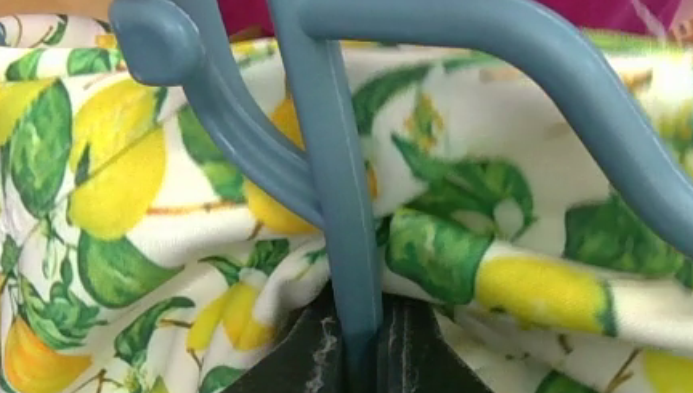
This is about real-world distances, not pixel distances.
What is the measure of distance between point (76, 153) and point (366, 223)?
62 mm

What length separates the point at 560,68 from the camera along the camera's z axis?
0.07 m

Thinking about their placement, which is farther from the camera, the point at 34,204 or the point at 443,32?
the point at 34,204

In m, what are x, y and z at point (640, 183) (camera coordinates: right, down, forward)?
(0.032, -0.001, 0.073)

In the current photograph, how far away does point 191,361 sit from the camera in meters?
0.13

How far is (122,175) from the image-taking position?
125mm

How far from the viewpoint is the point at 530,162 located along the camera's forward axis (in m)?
0.09

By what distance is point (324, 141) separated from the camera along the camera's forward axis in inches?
3.66

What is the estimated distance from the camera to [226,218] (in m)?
0.12

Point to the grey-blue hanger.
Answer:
(340, 138)

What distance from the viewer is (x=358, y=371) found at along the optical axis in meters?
0.10

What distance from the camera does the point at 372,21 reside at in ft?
0.26

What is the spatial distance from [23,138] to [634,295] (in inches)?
4.52

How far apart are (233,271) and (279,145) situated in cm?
3.1

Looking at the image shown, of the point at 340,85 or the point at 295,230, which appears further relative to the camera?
the point at 295,230

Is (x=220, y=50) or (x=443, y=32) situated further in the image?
(x=220, y=50)

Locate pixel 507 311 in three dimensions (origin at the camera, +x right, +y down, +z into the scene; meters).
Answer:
(0.024, 0.017, 0.100)
